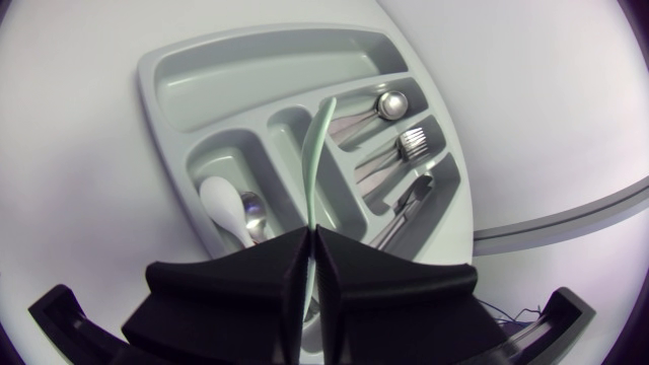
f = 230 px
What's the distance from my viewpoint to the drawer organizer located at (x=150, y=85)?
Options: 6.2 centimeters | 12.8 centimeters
12.8 centimeters
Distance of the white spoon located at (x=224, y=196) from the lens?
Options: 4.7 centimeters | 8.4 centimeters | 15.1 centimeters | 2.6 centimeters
15.1 centimeters
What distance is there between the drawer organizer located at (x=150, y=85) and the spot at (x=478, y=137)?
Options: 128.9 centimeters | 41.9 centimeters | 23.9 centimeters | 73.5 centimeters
73.5 centimeters
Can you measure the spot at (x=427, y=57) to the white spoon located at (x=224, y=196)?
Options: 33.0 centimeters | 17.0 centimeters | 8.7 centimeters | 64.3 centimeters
64.3 centimeters
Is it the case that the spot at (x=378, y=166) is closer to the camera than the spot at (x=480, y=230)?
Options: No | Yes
Yes
